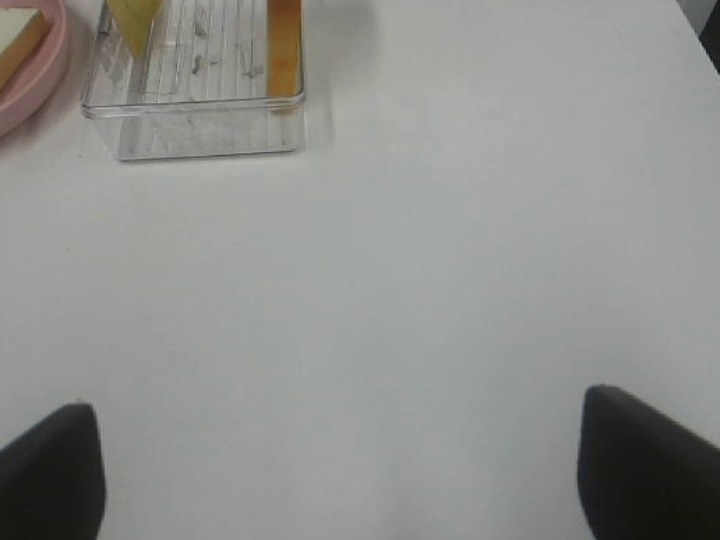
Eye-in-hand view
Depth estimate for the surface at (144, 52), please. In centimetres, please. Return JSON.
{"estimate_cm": 49.6}
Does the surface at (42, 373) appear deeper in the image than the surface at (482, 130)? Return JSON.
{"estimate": false}
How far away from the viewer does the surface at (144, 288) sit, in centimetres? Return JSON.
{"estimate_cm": 38.4}
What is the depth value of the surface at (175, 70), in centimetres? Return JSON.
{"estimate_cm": 48.8}
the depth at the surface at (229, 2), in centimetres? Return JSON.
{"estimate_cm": 53.3}
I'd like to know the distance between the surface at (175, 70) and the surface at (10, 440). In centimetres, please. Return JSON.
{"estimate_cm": 27.4}
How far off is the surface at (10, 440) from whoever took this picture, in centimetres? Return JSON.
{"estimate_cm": 33.3}
